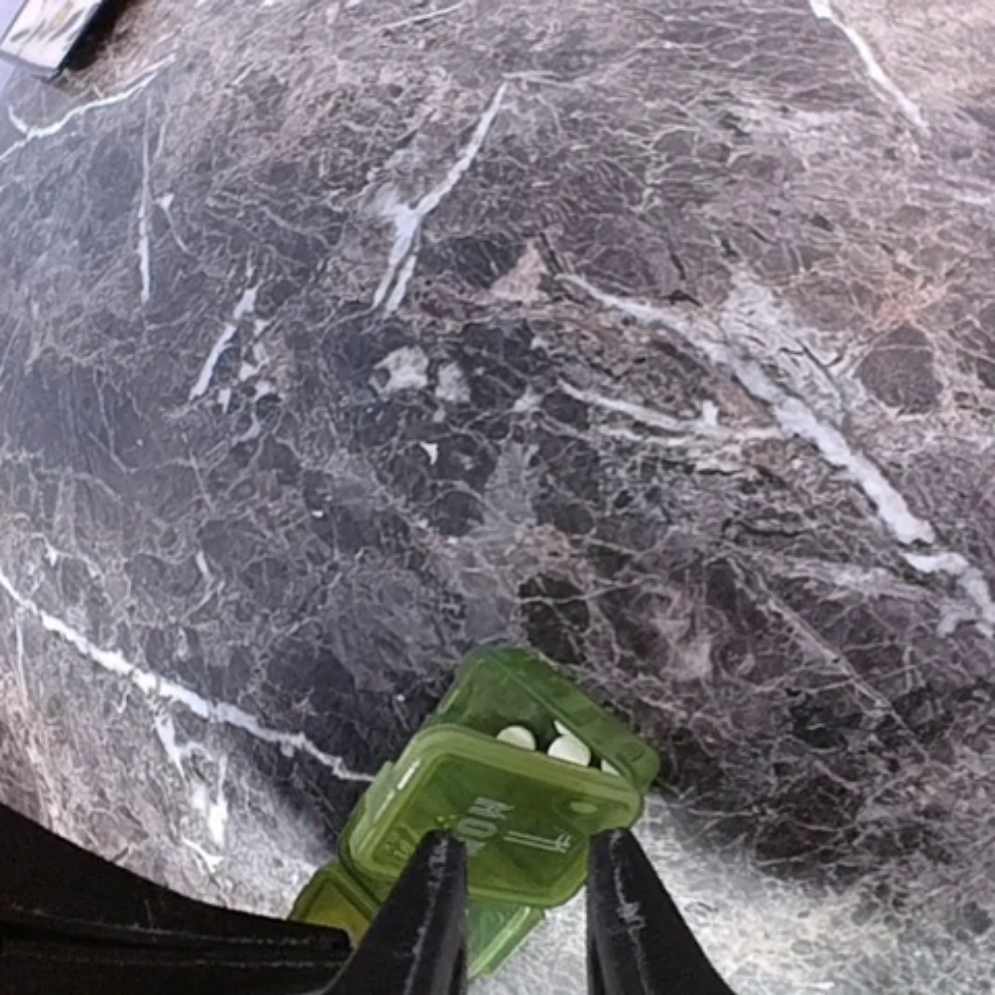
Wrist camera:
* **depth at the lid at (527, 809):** 11 centimeters
